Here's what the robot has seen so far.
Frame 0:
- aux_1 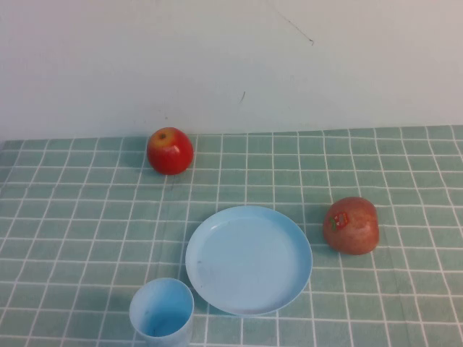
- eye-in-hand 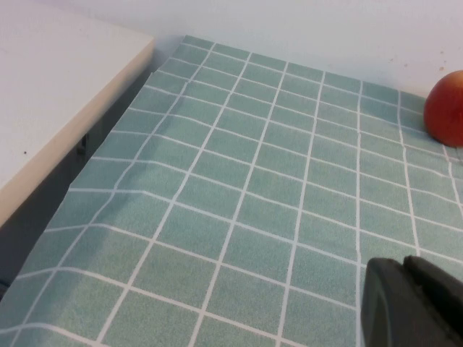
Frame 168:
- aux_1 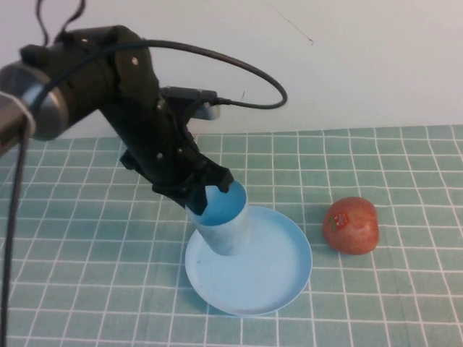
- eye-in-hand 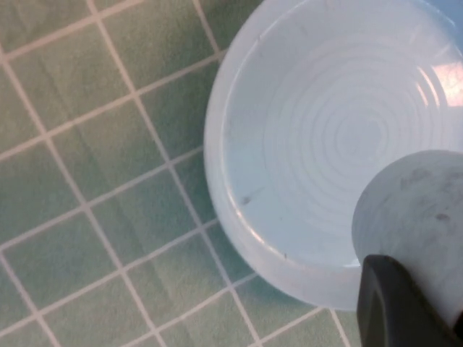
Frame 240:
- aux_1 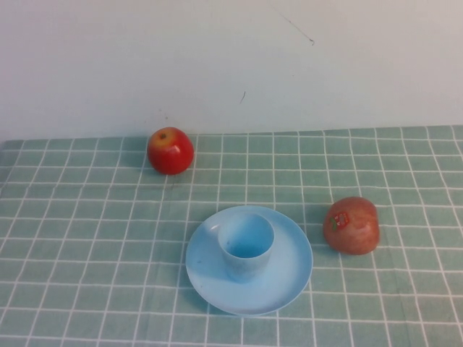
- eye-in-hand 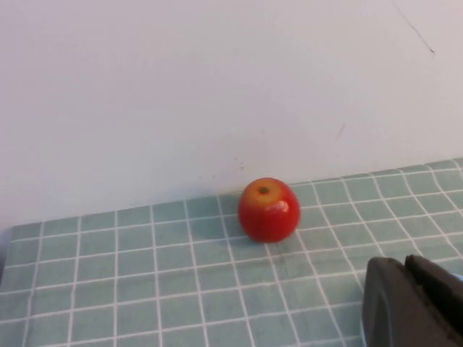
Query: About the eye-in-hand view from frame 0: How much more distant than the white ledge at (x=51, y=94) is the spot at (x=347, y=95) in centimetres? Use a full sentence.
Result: Compared with the white ledge at (x=51, y=94), the spot at (x=347, y=95) is farther from the lens by 16.3 cm.
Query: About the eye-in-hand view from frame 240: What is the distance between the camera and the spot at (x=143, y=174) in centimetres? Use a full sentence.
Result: The z-distance from the camera to the spot at (x=143, y=174) is 60.6 cm.
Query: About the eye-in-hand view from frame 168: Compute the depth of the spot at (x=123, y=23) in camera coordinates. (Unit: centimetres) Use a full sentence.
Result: The spot at (x=123, y=23) has a depth from the camera of 26.4 cm.
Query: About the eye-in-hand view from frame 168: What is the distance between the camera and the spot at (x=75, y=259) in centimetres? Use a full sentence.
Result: The camera sees the spot at (x=75, y=259) at a depth of 27.5 cm.
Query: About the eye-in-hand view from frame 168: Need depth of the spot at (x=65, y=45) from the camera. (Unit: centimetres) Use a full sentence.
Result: The estimated depth of the spot at (x=65, y=45) from the camera is 26.0 cm.
